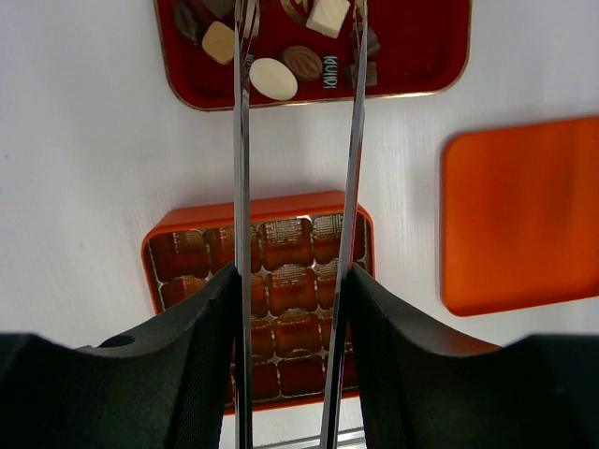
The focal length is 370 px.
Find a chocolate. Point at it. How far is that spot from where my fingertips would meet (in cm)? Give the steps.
Where the fingertips would meet: pixel (292, 271), depth ~ 14.9 cm
Chocolate: pixel (302, 61), depth ~ 28.6 cm
Ahead = object depth - fingertip depth = 28.6 - 14.9 = 13.7 cm
Right of the fingertips ~ 0.5 cm
Down from the fingertips ~ -14.7 cm
Total distance = sqrt(ahead**2 + right**2 + down**2) = sqrt(13.7**2 + 0.5**2 + (-14.7)**2) = 20.1 cm
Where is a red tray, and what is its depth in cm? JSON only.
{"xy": [421, 60], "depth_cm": 30.6}
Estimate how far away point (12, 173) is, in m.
0.31
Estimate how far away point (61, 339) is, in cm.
35.9
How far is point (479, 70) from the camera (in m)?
0.32
